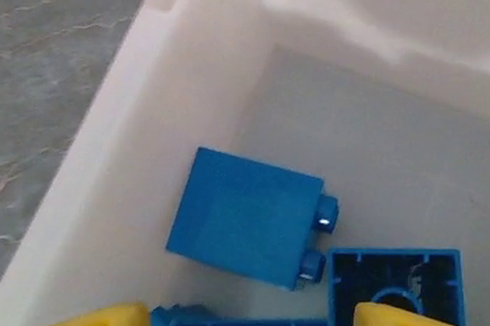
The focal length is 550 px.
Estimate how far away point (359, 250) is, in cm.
13.3
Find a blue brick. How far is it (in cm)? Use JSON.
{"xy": [415, 279], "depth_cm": 13.2}
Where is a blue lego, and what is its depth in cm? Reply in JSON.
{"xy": [251, 216], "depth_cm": 15.1}
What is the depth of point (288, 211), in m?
0.151
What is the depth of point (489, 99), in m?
0.165
